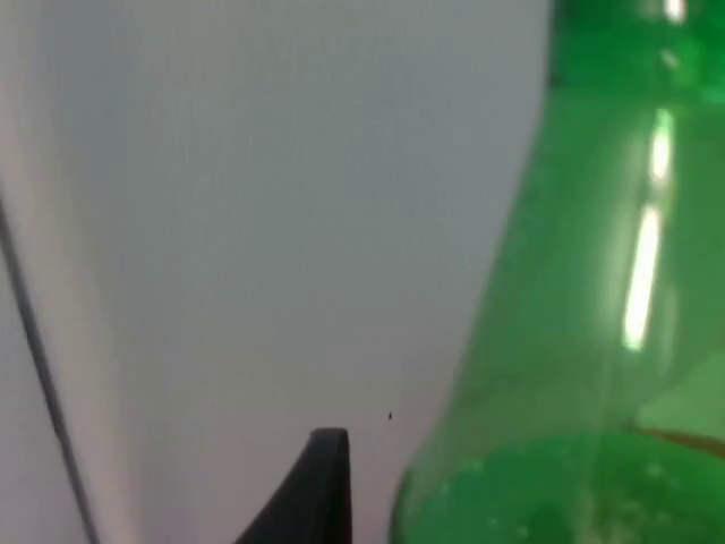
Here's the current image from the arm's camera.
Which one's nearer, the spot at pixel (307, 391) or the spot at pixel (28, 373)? the spot at pixel (28, 373)
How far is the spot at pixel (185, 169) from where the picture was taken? 182 mm
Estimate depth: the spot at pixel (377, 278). 242 mm
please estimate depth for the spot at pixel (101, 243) 174 mm
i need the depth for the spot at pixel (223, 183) 191 mm
